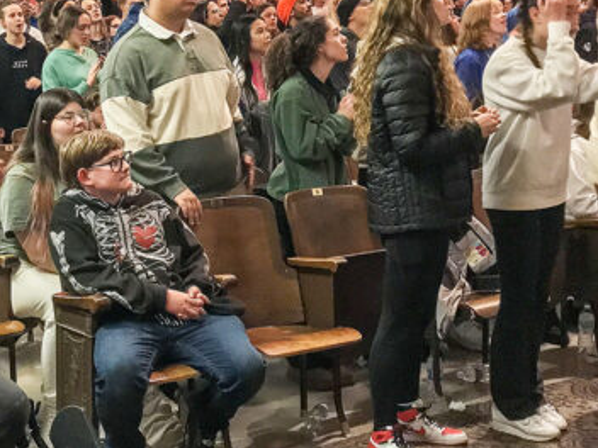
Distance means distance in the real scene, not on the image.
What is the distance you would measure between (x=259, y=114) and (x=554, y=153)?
2.37 metres

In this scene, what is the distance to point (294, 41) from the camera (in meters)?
3.95

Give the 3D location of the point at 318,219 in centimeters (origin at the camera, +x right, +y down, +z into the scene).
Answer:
(7, -2, 386)

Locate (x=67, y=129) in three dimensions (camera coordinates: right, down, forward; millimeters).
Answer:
(-794, -323, 3538)

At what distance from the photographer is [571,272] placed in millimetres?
4381

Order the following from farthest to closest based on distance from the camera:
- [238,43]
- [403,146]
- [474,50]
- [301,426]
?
[238,43], [474,50], [301,426], [403,146]

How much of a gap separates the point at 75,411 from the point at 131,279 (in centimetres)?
49

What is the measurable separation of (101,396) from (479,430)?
1.40 m

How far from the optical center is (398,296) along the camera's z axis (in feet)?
10.4

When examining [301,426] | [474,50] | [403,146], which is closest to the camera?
[403,146]

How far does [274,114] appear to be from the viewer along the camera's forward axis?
4117 millimetres

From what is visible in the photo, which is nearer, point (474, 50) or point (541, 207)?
point (541, 207)

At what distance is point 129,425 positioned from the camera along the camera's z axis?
9.25ft

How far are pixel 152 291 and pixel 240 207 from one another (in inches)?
27.2

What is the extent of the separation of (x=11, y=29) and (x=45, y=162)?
2.28 m

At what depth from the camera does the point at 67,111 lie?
140 inches

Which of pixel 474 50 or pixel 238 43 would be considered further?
pixel 238 43

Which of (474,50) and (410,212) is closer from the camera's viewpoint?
(410,212)

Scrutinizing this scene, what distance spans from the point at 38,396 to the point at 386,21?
1.89 m

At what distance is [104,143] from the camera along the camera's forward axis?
9.77 ft

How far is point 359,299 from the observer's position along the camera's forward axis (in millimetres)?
3752

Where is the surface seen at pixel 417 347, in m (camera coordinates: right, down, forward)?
(0.35, 0.37, 3.26)

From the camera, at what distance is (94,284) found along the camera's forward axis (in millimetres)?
2947
